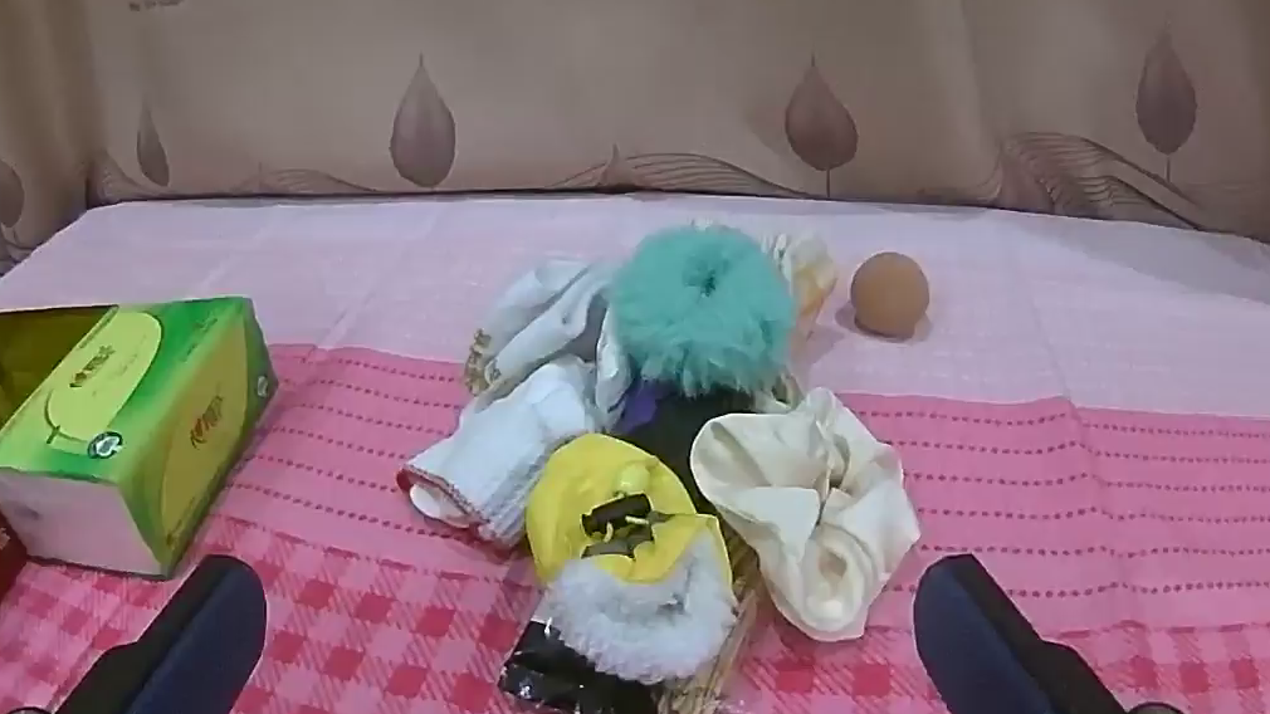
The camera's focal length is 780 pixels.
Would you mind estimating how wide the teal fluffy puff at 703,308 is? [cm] Close to 7.1cm.
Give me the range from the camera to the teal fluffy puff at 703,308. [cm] Roughly 29.4cm.
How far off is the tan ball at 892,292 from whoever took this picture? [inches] Approximately 14.9in.
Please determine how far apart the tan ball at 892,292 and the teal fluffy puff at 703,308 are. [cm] I get 14.0cm.
